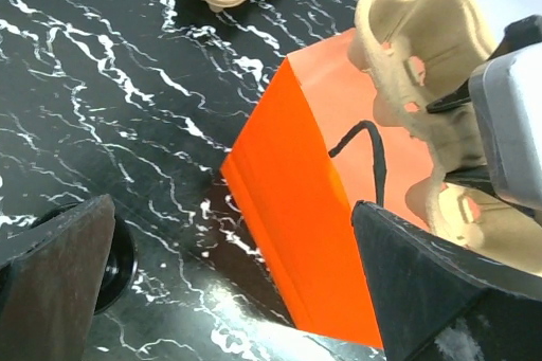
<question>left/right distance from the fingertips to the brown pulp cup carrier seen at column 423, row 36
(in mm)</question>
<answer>Right 127 millimeters</answer>
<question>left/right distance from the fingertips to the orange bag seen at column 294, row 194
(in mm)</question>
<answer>Right 43 millimeters</answer>
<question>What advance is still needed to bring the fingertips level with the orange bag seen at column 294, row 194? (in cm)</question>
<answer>11 centimeters</answer>
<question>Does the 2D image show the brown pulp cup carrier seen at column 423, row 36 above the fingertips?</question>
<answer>Yes</answer>
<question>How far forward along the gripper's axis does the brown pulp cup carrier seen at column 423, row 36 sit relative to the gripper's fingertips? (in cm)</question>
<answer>17 centimeters</answer>
